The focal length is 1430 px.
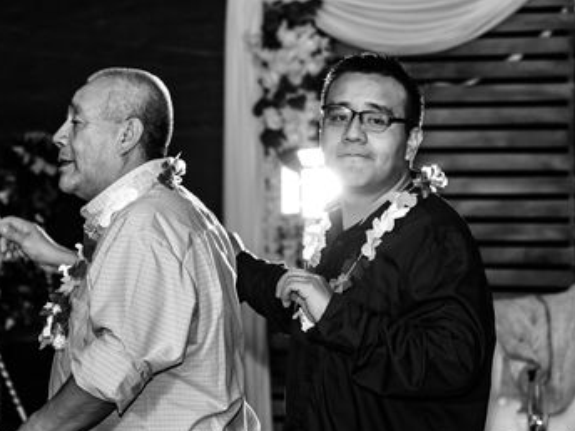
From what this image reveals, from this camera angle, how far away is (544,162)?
6129 mm

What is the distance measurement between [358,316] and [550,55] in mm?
3897

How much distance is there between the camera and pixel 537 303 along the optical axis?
5394 millimetres

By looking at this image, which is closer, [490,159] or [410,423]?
[410,423]

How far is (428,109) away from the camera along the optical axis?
20.3 feet

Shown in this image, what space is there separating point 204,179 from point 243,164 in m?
0.55

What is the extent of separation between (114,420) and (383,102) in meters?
0.81

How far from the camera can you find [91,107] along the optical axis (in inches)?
114

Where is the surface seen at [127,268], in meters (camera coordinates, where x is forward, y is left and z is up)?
(2.68, 0.30, -0.10)

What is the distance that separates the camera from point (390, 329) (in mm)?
2585

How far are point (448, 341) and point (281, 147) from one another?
3.46m

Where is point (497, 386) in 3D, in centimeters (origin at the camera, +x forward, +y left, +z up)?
(522, -76, -62)

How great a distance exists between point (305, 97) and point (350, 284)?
10.8ft

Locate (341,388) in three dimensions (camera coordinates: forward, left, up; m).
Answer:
(2.69, -0.10, -0.33)

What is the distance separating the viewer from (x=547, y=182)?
615cm

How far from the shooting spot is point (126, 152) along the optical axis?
2.90m

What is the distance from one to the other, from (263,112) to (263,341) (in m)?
0.97

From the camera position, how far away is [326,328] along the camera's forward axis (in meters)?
2.55

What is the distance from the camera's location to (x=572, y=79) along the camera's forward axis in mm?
6123

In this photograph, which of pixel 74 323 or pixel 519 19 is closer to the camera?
pixel 74 323

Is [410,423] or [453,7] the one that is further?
[453,7]
